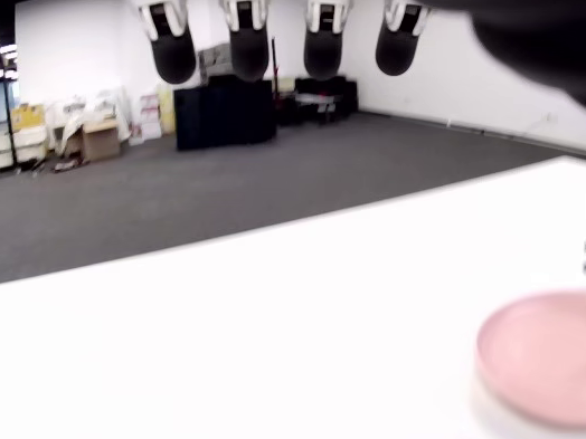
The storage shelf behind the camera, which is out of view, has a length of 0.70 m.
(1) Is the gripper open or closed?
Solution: It is open.
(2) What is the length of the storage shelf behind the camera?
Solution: 0.70 m
(3) Check if the surface at 422,242 is closer to camera than the surface at 536,387.
Solution: No
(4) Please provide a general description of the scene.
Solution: A white tabletop fills the foreground, with a round pink-topped object at its lower right edge and dark-tipped robotic fingers extending from above. Beyond the table is a room with a dark grey floor and white walls. Boxes, bags and dark furnishings are gathered along the far side of the room.
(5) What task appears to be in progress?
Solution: The robotic hand appears to be positioned over the table, possibly to handle an object on it, although the exact task is not clear.
(6) Could you work out the distance between the point at pixel 574,355 and the surface at 260,408?
Solution: About 256 millimetres
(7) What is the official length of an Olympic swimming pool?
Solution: An Olympic swimming pool is 50 metres long.
